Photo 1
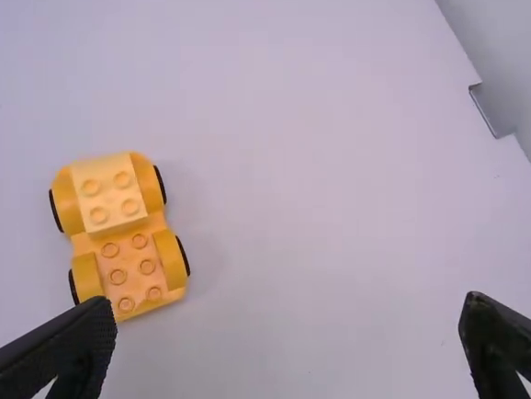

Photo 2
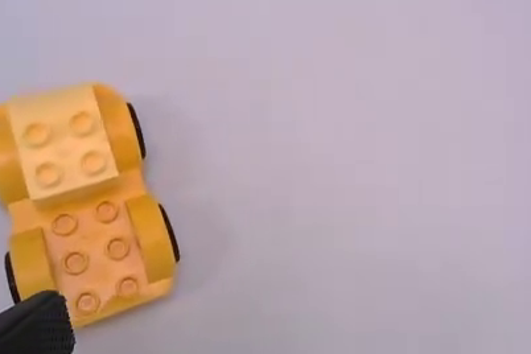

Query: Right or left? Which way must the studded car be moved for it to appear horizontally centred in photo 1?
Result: right
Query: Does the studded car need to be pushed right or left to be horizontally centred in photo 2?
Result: right
